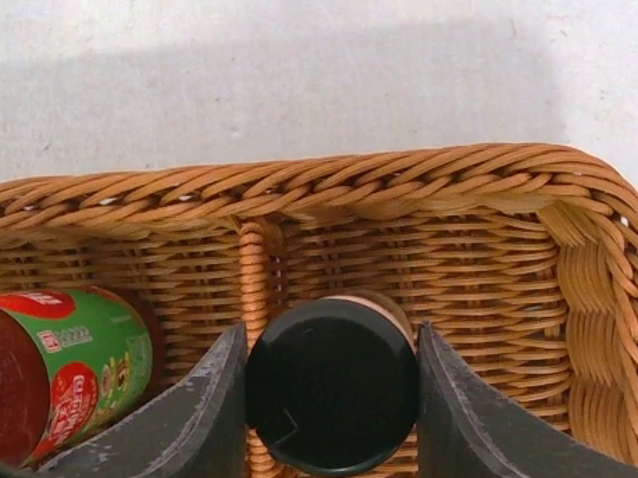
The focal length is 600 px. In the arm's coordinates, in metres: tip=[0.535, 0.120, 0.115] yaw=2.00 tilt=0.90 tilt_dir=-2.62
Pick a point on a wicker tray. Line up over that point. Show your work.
Wicker tray: pixel (491, 232)
Going straight down, the gripper lands at: (336, 343)
Error right in the picture: about 0.050 m
Error up in the picture: about 0.034 m
Picture right, in the arm's axes = (cos(yaw), sin(yaw)) = (cos(2.00), sin(2.00)) = (-0.416, 0.909)
Picture up, in the arm's axes = (-sin(yaw), cos(yaw)) = (-0.909, -0.416)
Move = error right * picture right + error up * picture up = 0.050 * (-0.416, 0.909) + 0.034 * (-0.909, -0.416) = (-0.052, 0.031) m
New position = tip + move = (0.535, 0.120) + (-0.052, 0.031) = (0.483, 0.151) m
Distance to move = sqrt((-0.052)^2 + 0.031^2) = 0.061 m
Lined up to begin with (within 0.02 m)? 0.061 >= 0.02, so no
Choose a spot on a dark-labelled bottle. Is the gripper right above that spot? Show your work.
Dark-labelled bottle: pixel (0, 373)
Going straight down, the gripper lands at: (336, 343)
Error right in the picture: about -0.085 m
Error up in the picture: about -0.007 m
Picture right, in the arm's axes = (cos(yaw), sin(yaw)) = (cos(2.00), sin(2.00)) = (-0.416, 0.909)
Picture up, in the arm's axes = (-sin(yaw), cos(yaw)) = (-0.909, -0.416)
Move = error right * picture right + error up * picture up = -0.085 * (-0.416, 0.909) + (-0.007) * (-0.909, -0.416) = (0.042, -0.074) m
New position = tip + move = (0.535, 0.120) + (0.042, -0.074) = (0.577, 0.046) m
Distance to move = sqrt(0.042^2 + (-0.074)^2) = 0.085 m
Lined up (within 0.02 m)? 0.085 >= 0.02, so no
